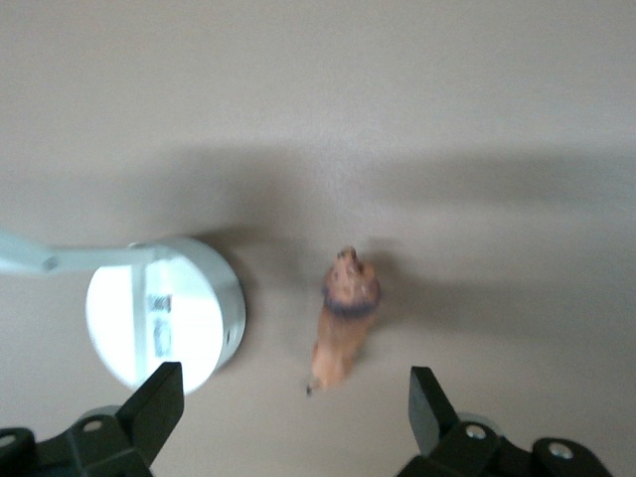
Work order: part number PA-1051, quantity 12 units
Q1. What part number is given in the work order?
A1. PA-1051

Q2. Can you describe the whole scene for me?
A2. A small orange-brown animal figurine and a round white object with a long pale arm or handle are on a plain light surface. Two black gripper fingers reach in from the bottom corners. The picture is a little blurry, and soft shadows fall across the surface.

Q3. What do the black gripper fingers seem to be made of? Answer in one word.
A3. Plastic

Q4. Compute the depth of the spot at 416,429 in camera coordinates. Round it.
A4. 14 cm

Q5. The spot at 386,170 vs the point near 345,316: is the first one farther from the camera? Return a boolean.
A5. true

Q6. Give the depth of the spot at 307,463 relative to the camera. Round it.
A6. 31 cm

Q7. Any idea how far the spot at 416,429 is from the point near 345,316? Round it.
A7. 8 cm

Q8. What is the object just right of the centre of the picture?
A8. A small animal figurine

